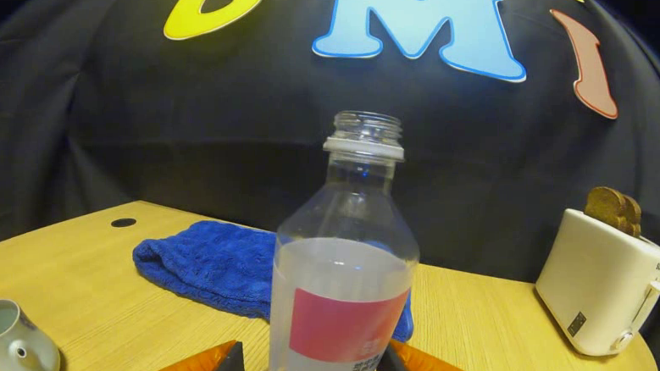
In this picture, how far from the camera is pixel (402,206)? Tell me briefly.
Looks like 43.2 cm.
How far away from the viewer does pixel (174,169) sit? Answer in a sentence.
The depth is 55.2 cm.
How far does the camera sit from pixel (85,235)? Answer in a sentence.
I'd estimate 37.3 cm.
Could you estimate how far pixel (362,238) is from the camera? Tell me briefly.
Roughly 8.7 cm from the viewpoint.
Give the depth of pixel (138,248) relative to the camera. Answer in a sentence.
I'd say 29.1 cm.
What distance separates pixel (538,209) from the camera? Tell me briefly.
Estimated at 36.1 cm.
